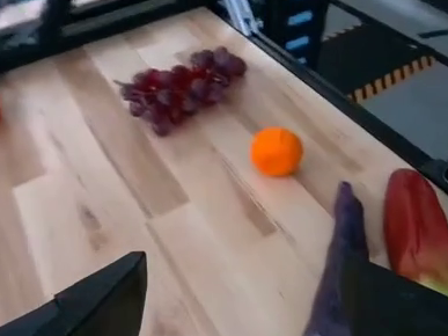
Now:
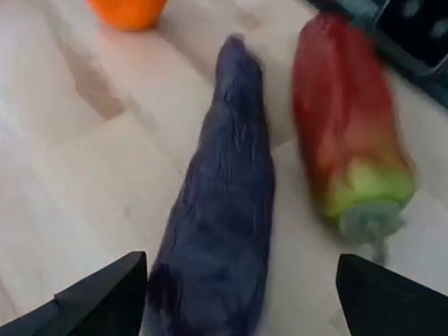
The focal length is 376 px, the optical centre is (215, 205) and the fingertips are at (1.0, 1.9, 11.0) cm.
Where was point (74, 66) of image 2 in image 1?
[243, 200]
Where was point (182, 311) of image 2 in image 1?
out of view
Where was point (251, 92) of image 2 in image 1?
[357, 227]
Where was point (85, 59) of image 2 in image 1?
[249, 195]
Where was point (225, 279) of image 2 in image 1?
out of view
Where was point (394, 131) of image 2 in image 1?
out of view
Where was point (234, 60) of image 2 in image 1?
[346, 205]
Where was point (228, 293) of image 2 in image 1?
out of view
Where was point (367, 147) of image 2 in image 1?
[432, 266]
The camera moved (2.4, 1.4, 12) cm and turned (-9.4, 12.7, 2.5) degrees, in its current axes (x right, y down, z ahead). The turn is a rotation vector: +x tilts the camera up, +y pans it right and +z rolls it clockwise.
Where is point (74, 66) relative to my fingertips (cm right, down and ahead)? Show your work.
Match in image 1: (243, 200)
Lens distortion: small
Without the rotation = (243, 200) rotated by (9.4, -12.7, -2.5) degrees = (157, 138)
Shift in x = 157 − 74 = 83 px
Pixels from centre = 157 − 215 = -58 px
Depth = (focal length × move right − pixels from centre × move ahead) ÷ shift = (376 × 2.4 − (-58) × 12) ÷ 83 = (902.4 − (-696)) ÷ 83 = 1598.4 ÷ 83 = 19.3 cm
Right of the camera = (x − centre x) × depth ÷ focal length = (74 − 215) × 19.3 ÷ 376 = -7.2 cm
Down from the camera = (y − centre y) × depth ÷ focal length = (66 − 205) × 19.3 ÷ 376 = -7.1 cm
Offset = (right, down, depth) − fingertips = (-7.2, -7.1, 19.3) − (1.0, 1.9, 11.0) = (-8.2, -9.0, 8.3) cm
Would closing now pinch that exact spot? no
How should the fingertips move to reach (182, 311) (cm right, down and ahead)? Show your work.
Match in image 1: out of view, so can't triangulate
Depth ≈ 9.9 cm
Right of the camera = (x − centre x) × depth ÷ focal length = (182 − 215) × 9.9 ÷ 376 = -0.9 cm
Down from the camera = (y − centre y) × depth ÷ focal length = (311 − 205) × 9.9 ÷ 376 = 2.8 cm
Offset = (right, down, depth) − fingertips = (-0.9, 2.8, 9.9) − (1.0, 1.9, 11.0) = (-1.9, 0.9, -1.1) cm
Would closing now pinch that exact spot? yes
